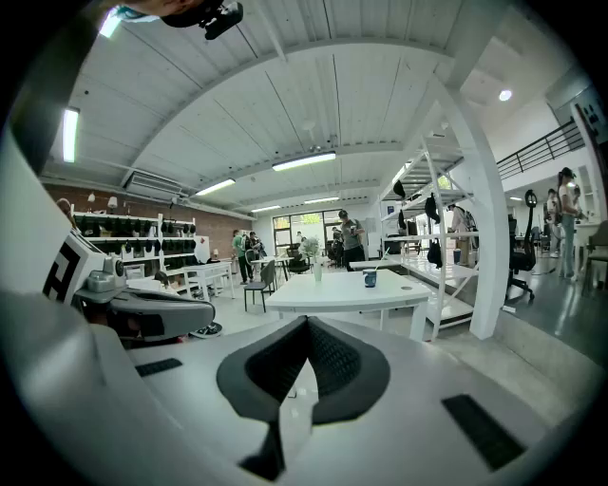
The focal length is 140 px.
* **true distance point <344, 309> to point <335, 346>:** 52.9 centimeters
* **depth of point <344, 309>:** 54.3 centimeters
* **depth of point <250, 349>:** 6.5 centimeters
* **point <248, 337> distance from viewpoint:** 7.8 centimeters
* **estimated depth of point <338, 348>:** 7.5 centimeters
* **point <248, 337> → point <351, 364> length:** 6.4 centimeters
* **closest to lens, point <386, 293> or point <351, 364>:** Point <351, 364>
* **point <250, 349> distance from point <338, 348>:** 5.2 centimeters
